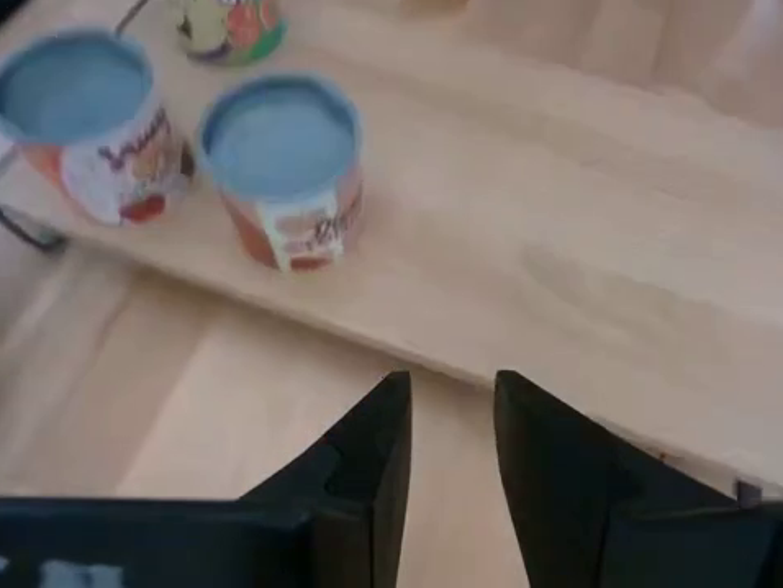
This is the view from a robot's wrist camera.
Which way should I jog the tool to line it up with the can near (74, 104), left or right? Left
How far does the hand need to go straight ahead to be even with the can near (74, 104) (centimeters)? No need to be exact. 13 cm
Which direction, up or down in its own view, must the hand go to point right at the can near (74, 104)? Up
